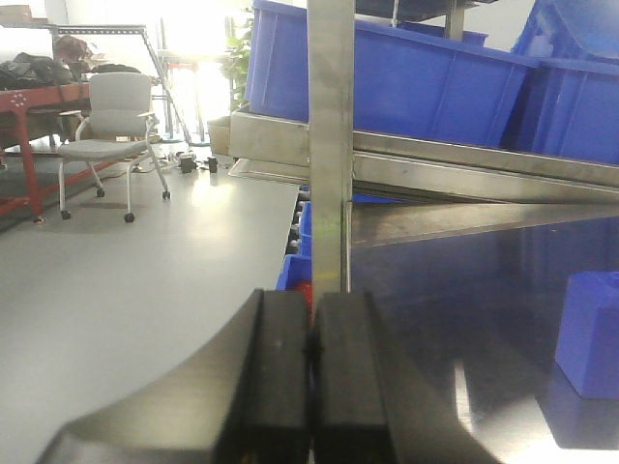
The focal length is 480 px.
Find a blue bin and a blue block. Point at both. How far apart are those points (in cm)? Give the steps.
Blue bin: pixel (571, 115), depth ≈ 76.9 cm
Blue block: pixel (587, 347), depth ≈ 29.9 cm
Gap in the image plane ≈ 34.7 cm
Depth gap = 76.9 − 29.9 = 47.0 cm
Distance = √(gap in the image plane² + depth gap²) = √(34.7² + 47.0²) = 58.4 cm
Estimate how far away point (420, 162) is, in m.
0.723
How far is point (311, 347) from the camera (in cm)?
9.6
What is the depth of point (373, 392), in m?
0.078
